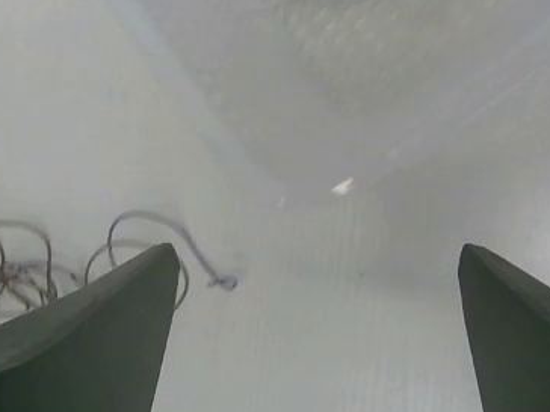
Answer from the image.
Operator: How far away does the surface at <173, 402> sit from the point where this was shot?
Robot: 39.1 cm
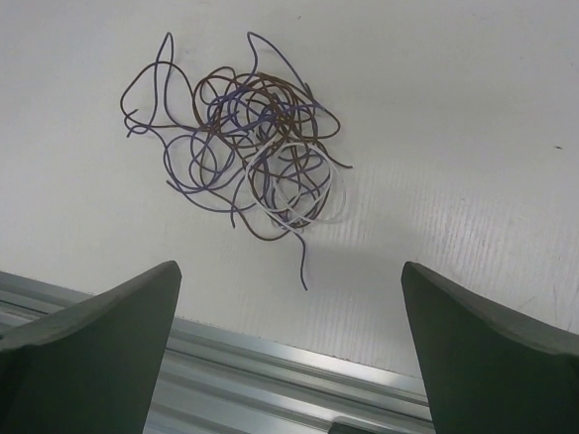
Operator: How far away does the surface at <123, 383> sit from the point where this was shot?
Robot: 10.1 cm
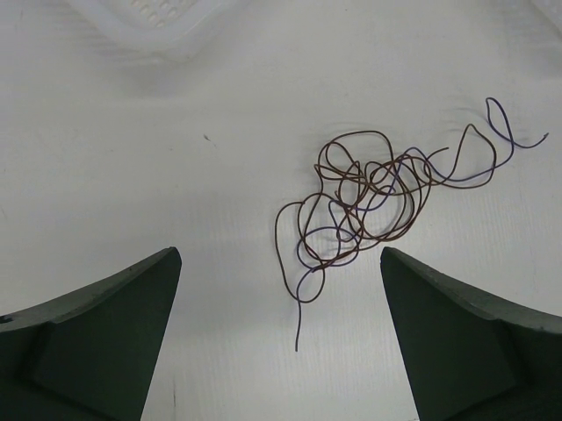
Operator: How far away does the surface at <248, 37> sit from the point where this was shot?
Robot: 31.5 cm
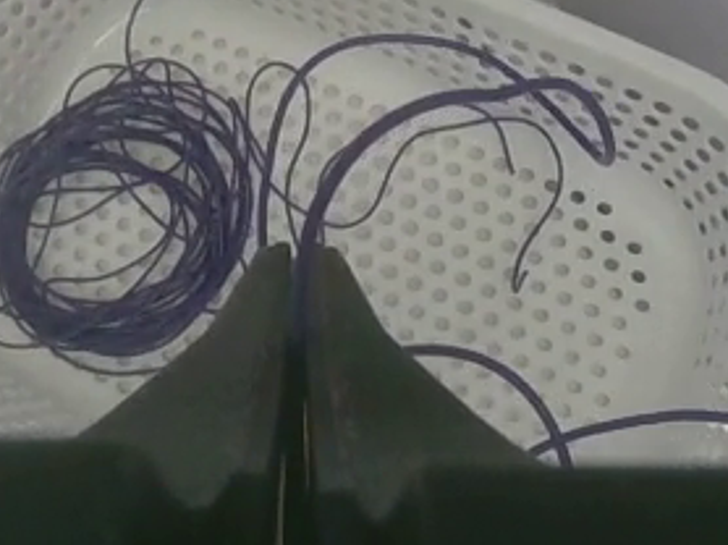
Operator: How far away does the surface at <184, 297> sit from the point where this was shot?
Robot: 45.3 cm
